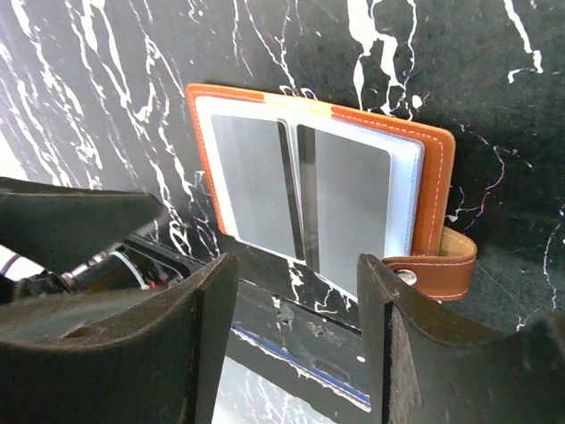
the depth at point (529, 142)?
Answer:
About 14.4 cm
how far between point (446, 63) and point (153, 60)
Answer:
About 23.0 cm
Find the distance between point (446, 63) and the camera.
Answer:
About 15.5 cm
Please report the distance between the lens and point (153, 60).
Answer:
About 30.5 cm
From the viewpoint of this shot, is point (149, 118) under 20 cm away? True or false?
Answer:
False
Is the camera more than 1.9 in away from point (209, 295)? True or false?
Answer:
True
